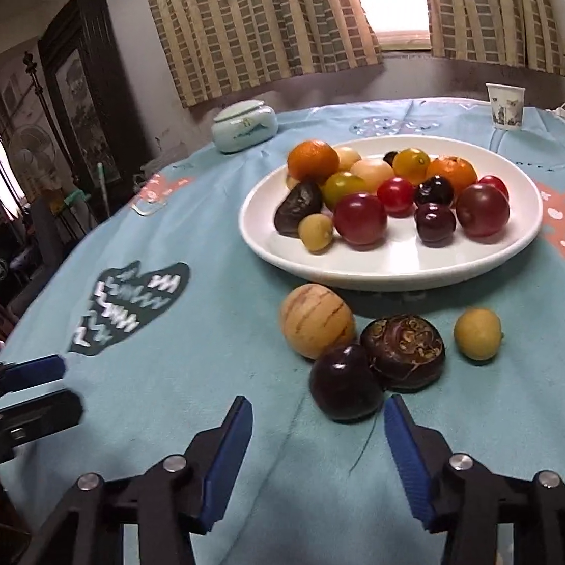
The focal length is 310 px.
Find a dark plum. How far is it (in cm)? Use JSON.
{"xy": [346, 383], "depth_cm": 13.1}
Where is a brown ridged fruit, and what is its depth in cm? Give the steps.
Pixel: (403, 352)
Opposite edges: (390, 316), (422, 389)
Size in the image = sqrt((422 - 390)**2 + (389 - 316)**2) = 80 px
Actual size ~ 4.0 cm
Distance from the camera = focal length * actual size / size in the image = 310 * 4.0 / 80 = 15.5 cm
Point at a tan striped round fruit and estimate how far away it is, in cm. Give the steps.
Pixel: (317, 320)
Opposite edges: (283, 335), (345, 303)
Size in the image = sqrt((345 - 283)**2 + (335 - 303)**2) = 70 px
Actual size ~ 3.6 cm
Distance from the camera = focal length * actual size / size in the image = 310 * 3.6 / 70 = 15.9 cm
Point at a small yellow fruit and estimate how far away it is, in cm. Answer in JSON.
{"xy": [477, 333], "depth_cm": 14.1}
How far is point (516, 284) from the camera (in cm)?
17.7
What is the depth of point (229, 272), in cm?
25.2
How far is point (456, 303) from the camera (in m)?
0.18
